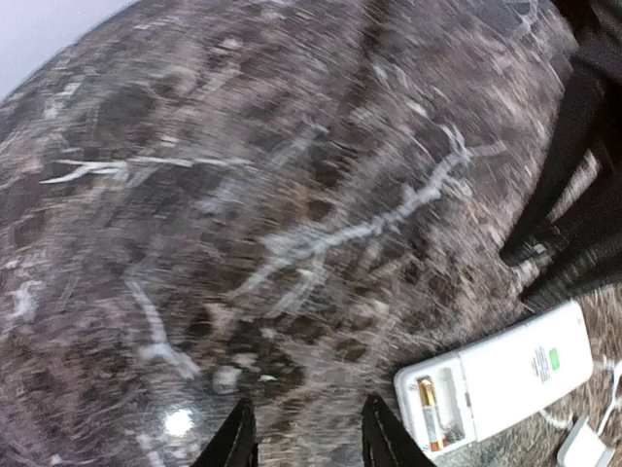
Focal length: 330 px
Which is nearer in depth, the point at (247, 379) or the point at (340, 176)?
The point at (247, 379) is closer.
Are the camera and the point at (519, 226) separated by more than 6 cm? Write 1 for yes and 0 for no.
1
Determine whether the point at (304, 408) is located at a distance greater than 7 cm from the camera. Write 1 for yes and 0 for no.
1
